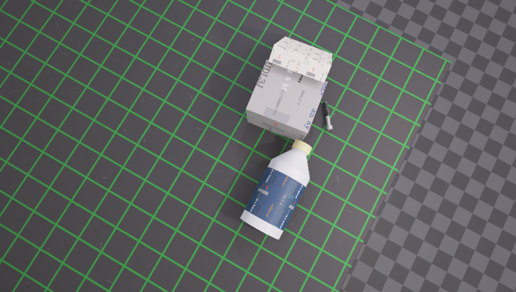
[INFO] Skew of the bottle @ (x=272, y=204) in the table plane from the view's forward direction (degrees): 28
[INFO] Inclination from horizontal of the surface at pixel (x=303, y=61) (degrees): 35
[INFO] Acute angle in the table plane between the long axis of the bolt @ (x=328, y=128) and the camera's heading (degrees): 7
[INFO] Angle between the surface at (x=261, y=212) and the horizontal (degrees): 16
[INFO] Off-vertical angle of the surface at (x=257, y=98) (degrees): 90
